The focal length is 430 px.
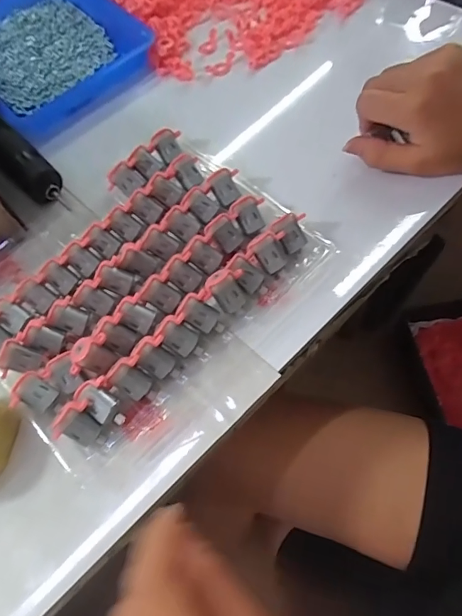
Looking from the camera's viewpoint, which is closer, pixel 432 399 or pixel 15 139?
pixel 15 139

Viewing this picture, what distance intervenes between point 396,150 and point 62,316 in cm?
28.1

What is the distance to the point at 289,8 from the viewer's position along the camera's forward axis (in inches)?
18.73

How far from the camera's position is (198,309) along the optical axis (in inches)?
11.86

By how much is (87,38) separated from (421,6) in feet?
1.20

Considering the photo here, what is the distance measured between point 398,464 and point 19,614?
0.31 m

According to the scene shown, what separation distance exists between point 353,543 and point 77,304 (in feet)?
1.04

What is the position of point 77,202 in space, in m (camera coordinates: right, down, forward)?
(-0.138, -0.093, 0.389)

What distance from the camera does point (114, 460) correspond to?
273mm

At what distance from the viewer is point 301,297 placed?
1.065 feet

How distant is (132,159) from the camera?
0.37 meters

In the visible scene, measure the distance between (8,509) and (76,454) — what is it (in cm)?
5.8

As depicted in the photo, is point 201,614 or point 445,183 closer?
point 201,614

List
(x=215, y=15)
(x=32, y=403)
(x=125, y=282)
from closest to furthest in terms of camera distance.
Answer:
(x=32, y=403) → (x=125, y=282) → (x=215, y=15)

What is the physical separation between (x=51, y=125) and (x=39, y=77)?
74mm

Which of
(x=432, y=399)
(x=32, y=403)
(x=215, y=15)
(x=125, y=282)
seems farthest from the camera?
(x=432, y=399)

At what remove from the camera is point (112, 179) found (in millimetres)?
370

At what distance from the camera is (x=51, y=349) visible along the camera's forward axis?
30.7 centimetres

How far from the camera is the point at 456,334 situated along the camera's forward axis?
3.730ft

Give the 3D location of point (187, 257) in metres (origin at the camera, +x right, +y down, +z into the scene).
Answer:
(-0.032, -0.036, 0.321)

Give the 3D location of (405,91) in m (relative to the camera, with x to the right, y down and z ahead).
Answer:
(0.122, -0.150, 0.325)

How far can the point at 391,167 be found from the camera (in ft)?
1.18

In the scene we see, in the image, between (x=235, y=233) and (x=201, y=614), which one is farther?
(x=235, y=233)
